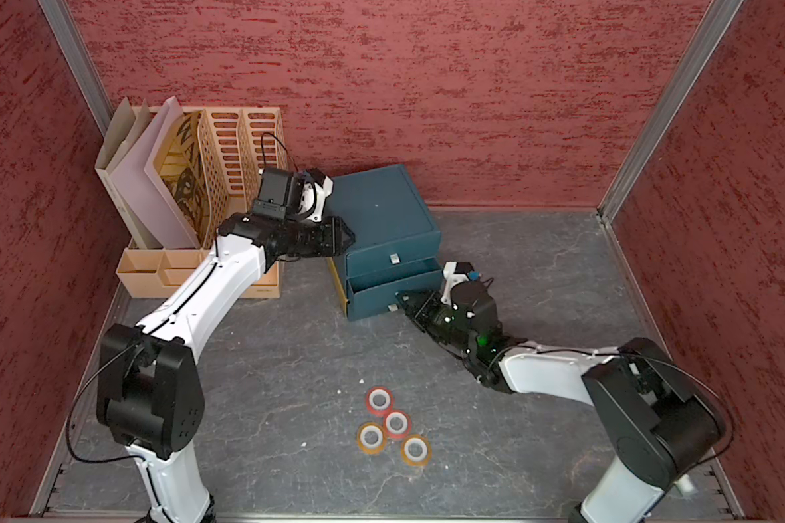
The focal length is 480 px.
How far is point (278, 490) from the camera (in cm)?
81.5
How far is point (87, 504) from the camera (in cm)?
79.8
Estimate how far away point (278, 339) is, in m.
1.003
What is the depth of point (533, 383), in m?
0.646
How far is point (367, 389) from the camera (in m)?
0.923
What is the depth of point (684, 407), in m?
0.500
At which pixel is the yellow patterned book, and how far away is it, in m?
(185, 164), 1.029 m
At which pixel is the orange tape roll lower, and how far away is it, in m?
(415, 450), 0.859 m
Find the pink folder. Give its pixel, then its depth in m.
(131, 175), 0.912 m
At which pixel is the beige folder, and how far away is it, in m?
(127, 124), 0.979 m
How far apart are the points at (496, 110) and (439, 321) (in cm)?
51.9
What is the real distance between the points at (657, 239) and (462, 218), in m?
0.435
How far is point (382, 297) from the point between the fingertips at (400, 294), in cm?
4.2
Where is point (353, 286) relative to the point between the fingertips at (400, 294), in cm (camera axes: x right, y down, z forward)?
-9.0, -1.8, -1.8
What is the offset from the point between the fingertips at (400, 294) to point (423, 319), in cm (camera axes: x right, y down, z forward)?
3.2, 3.5, -9.5
